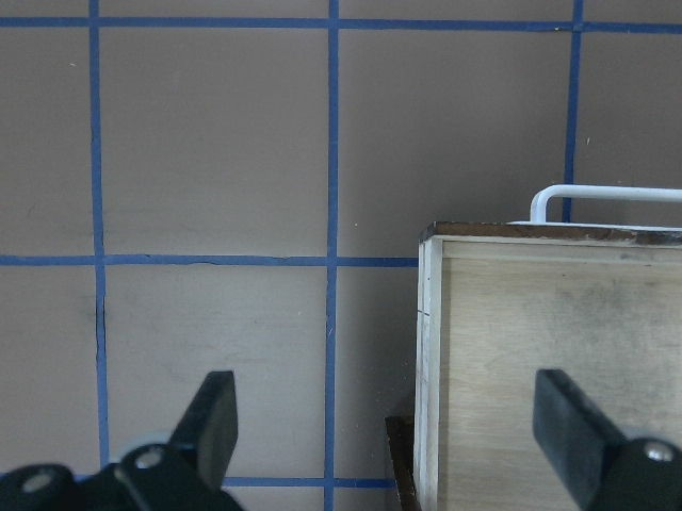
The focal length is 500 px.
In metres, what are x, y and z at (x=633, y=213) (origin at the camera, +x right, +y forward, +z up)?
(0.291, 0.510, 0.042)

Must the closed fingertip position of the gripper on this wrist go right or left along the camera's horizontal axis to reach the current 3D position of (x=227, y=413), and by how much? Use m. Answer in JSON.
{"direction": "left", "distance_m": 0.044}

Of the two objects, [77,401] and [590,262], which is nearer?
[590,262]

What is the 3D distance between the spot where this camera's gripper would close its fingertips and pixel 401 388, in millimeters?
380

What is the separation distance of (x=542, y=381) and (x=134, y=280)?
46.7 cm

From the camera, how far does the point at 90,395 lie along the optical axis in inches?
20.60

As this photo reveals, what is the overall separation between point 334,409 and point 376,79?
34.3 cm

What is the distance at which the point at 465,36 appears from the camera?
49.6 cm

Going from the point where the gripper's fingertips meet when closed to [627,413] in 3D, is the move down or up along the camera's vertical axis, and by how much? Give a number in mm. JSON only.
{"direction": "down", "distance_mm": 90}

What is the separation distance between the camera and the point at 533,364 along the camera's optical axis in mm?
402

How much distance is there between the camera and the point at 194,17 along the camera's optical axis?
49.4 cm

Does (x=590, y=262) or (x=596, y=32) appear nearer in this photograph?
(x=590, y=262)

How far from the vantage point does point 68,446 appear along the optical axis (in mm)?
527

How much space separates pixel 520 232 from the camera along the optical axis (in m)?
0.342

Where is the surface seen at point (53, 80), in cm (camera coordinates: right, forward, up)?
(-29.7, 49.8, 17.5)

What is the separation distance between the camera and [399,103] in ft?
1.645

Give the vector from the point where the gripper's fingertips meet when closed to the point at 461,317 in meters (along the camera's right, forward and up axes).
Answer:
(0.080, 0.245, -0.013)

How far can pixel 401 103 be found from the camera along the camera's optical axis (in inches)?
19.73

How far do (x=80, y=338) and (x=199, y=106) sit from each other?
0.270m

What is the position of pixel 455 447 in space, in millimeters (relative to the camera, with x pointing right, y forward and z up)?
(85, 397, -155)

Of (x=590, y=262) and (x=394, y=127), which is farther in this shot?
(x=394, y=127)

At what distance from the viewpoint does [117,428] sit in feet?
1.726

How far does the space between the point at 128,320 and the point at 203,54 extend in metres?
0.282

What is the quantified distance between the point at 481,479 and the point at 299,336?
220mm

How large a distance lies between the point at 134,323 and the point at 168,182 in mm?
150
